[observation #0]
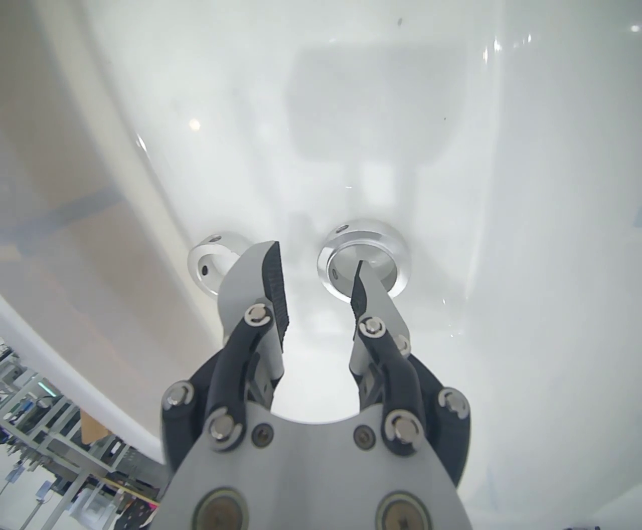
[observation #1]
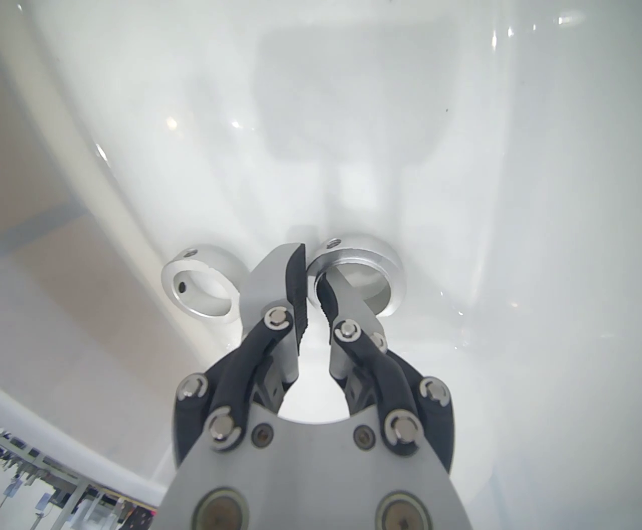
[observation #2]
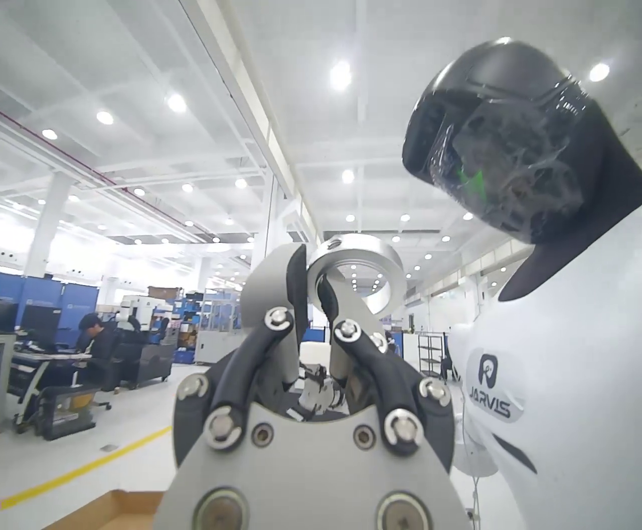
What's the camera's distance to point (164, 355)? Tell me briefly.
420.7 cm.
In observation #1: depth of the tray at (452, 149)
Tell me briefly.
It's roughly 8.7 cm from the lens.
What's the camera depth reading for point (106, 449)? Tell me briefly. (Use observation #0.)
303.7 cm from the camera.
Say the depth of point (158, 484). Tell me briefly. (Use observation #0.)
About 282.7 cm from the camera.
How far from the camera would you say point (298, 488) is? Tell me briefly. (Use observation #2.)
Approximately 5.0 cm.
